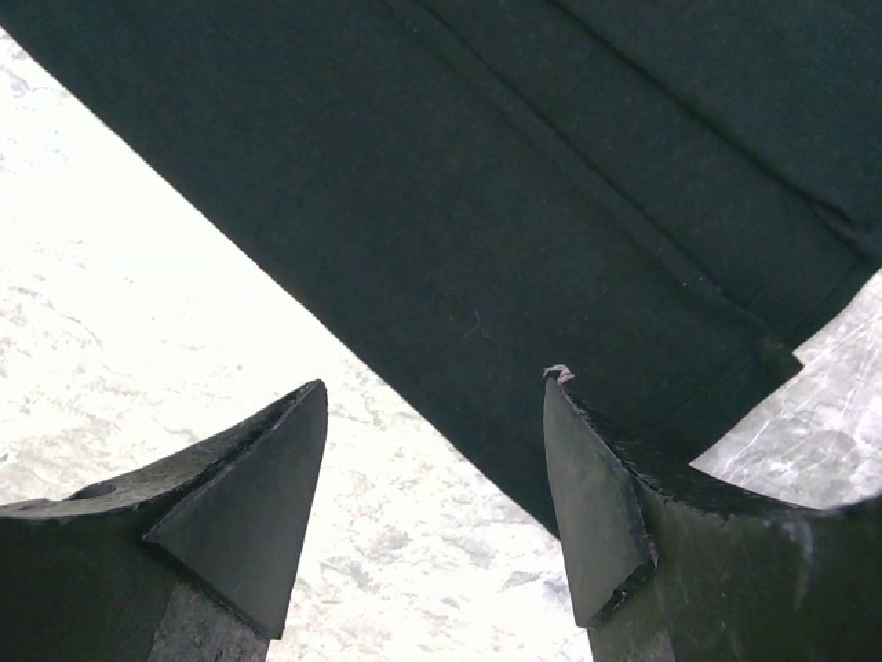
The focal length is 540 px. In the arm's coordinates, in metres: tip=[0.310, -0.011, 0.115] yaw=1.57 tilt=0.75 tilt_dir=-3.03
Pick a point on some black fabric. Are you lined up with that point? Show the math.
Black fabric: at (491, 206)
Where the gripper would land, going straight down: (467, 339)
Gap right in the picture ≈ 0.010 m
Gap up in the picture ≈ 0.060 m
Picture right, in the arm's axes = (cos(yaw), sin(yaw)) = (cos(1.57), sin(1.57)) = (0.001, 1.000)
Picture up, in the arm's axes = (-sin(yaw), cos(yaw)) = (-1.000, 0.001)
Move = gap right * picture right + gap up * picture up = 0.010 * (0.001, 1.000) + 0.060 * (-1.000, 0.001) = (-0.060, 0.010) m
Target = tip + move = (0.310, -0.011) + (-0.060, 0.010) = (0.250, -0.001) m
Distance to move = sqrt((-0.060)^2 + 0.010^2) = 0.061 m
Lined up (within 0.02 m)? 0.061 >= 0.02, so no
